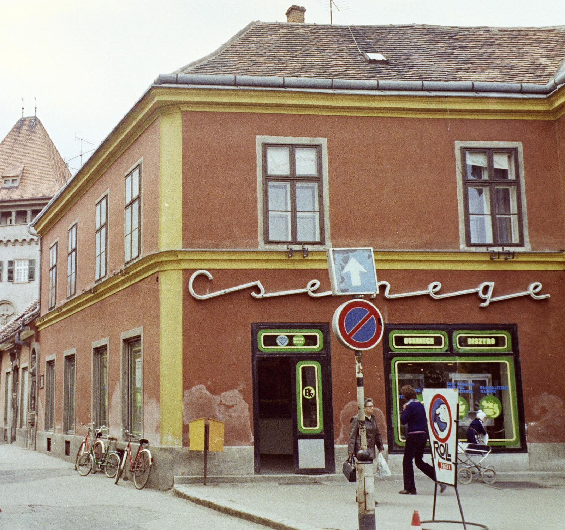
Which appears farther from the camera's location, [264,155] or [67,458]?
[67,458]

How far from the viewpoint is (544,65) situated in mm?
17281

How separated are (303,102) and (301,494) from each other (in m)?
7.35

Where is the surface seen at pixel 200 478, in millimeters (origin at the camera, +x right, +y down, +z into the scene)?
(-1430, 3739, 14109)

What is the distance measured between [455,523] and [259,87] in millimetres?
9137

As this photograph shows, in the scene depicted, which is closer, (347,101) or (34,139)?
(347,101)

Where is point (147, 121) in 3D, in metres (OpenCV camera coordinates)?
(-2.70, -2.88, 16.16)

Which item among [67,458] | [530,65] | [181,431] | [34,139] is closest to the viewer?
[181,431]

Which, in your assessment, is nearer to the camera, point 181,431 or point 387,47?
point 181,431

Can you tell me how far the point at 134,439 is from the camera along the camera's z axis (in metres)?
16.5

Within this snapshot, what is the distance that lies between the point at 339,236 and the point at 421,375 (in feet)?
10.1

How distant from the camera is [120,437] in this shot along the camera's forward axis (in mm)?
17469

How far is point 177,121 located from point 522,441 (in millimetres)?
8918

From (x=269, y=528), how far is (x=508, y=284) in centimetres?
803

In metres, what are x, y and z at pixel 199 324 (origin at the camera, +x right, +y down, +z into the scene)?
(-1.52, 1.09, 14.78)

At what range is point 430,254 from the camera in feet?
50.7

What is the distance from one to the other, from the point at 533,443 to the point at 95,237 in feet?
37.7

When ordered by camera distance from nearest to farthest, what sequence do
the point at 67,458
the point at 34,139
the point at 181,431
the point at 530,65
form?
the point at 181,431 < the point at 530,65 < the point at 67,458 < the point at 34,139

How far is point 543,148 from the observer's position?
16.2 m

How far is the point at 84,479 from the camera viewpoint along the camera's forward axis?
54.4ft

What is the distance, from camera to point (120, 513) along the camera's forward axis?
443 inches

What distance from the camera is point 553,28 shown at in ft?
65.6

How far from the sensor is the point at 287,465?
1534 cm
